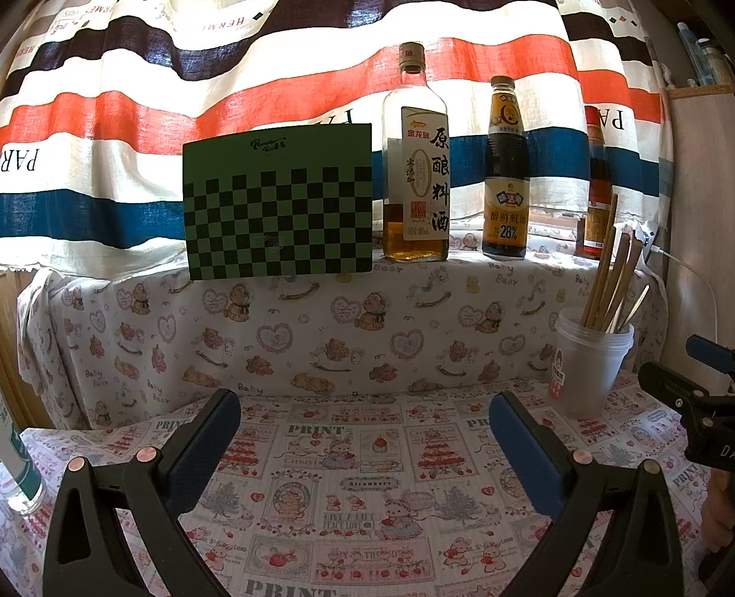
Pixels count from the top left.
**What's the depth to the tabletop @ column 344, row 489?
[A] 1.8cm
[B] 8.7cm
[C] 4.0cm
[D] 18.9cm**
D

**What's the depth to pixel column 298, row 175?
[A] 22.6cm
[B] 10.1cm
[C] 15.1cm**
A

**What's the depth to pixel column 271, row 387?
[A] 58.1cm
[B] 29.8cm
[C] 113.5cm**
B

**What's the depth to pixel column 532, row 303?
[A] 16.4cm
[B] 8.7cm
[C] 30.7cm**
C

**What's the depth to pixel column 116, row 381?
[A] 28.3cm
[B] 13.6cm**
A

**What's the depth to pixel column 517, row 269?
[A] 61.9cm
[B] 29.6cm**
B

